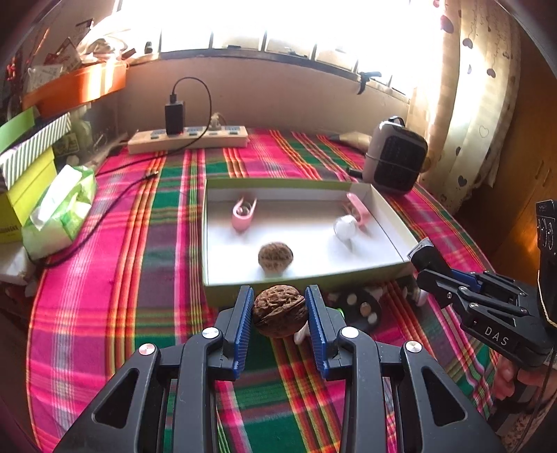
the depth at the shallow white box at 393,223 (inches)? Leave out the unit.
10
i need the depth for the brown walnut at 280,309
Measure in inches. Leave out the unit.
4
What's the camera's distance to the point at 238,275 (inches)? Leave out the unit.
8
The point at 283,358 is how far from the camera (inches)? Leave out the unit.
6
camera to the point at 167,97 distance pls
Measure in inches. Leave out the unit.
16
